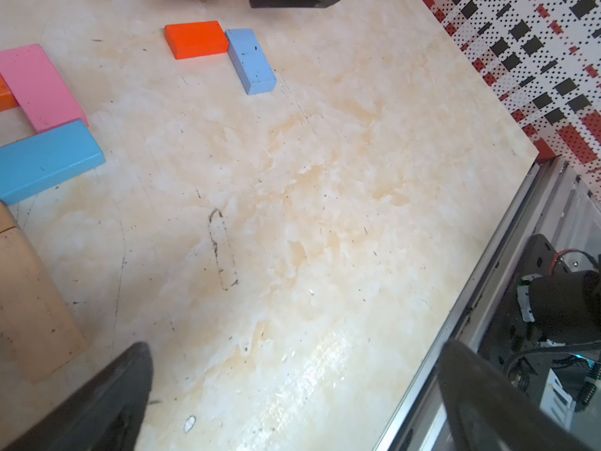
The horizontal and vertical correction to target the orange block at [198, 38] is 8.6 cm left and 8.2 cm up.
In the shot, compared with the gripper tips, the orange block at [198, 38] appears higher.
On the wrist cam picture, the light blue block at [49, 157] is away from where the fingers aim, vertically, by 2.2 cm up.
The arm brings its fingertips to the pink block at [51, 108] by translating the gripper 16.0 cm left, 4.5 cm up and 13.4 cm forward.
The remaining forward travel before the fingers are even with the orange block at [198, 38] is 23.2 cm.
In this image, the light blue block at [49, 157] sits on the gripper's left.
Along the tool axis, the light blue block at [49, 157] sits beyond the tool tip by 11.1 cm.
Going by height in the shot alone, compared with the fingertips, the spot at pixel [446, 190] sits higher.
